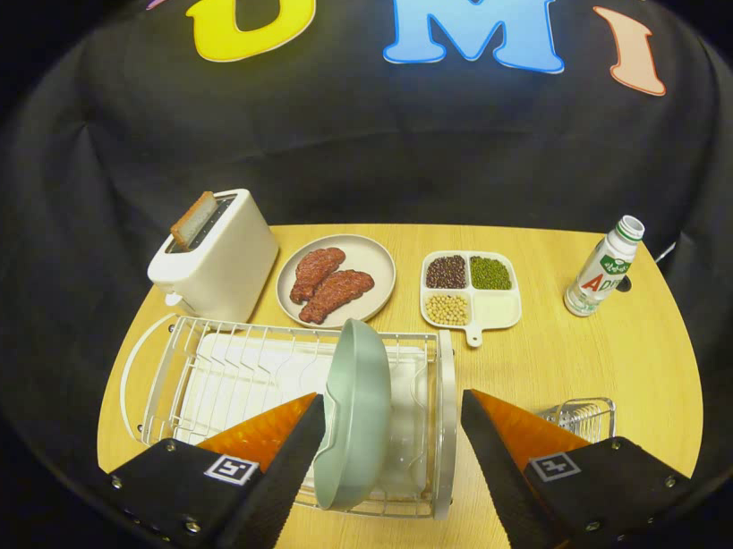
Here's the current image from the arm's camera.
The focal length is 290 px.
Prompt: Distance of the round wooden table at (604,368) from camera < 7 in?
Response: Nope

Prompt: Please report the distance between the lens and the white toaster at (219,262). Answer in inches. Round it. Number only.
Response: 15

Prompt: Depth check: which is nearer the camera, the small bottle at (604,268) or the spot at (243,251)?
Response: small bottle at (604,268)

